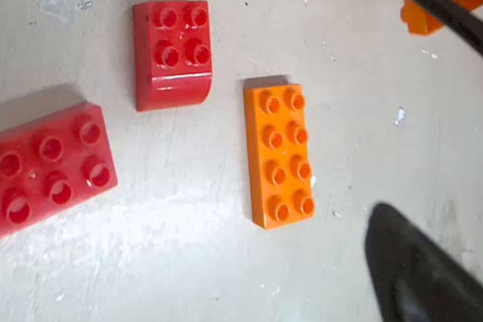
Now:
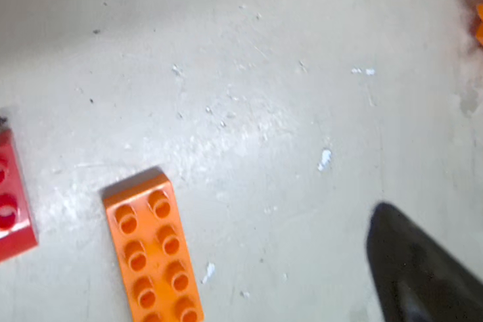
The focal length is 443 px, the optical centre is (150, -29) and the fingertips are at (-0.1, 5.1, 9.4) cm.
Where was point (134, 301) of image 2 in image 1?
[265, 177]
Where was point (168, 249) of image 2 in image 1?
[298, 139]
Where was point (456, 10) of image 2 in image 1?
out of view
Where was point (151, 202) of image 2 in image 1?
[288, 94]
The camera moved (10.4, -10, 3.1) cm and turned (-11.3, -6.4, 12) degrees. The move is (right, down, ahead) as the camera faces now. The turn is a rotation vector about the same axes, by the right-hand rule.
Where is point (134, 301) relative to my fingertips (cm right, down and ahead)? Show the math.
In image 1: (265, 177)
Lens distortion: small
With the camera's turn undone = (265, 177) rotated by (11.3, 6.4, -12) degrees = (341, 53)
Shift in y = 53 - 301 = -248 px
Pixels from centre = 53 - (-29) = 82 px
Depth = (focal length * move down - pixels from centre * move ahead) / shift = (443 * (-10) - 82 * 3.1) / (-248) = (-4430 - 254.2) / (-248) = -4684.2 / (-248) = 18.9 cm
Right of the camera: about -0.7 cm
Down from the camera: about 13.2 cm
From the fingertips = (right, down, depth) - fingertips = (-0.7, 13.2, 18.9) - (-0.1, 5.1, 9.4) = (-0.6, 8.1, 9.5) cm
Would the fingertips close on that exact spot? no
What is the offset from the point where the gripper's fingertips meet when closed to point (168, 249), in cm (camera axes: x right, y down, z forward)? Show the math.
In image 1: (298, 139)
Lens distortion: small
With the camera's turn undone = (298, 139) rotated by (11.3, 6.4, -12) degrees = (370, 12)
Shift in y = 12 - 249 = -237 px
Pixels from centre = 12 - (-29) = 41 px
Depth = (focal length * move down - pixels from centre * move ahead) / shift = (443 * (-10) - 41 * 3.1) / (-237) = (-4430 - 127.1) / (-237) = -4557.1 / (-237) = 19.2 cm
Right of the camera: about 0.8 cm
Down from the camera: about 11.3 cm
From the fingertips = (right, down, depth) - fingertips = (0.8, 11.3, 19.2) - (-0.1, 5.1, 9.4) = (0.9, 6.2, 9.8) cm
Would the fingertips close on that exact spot? no
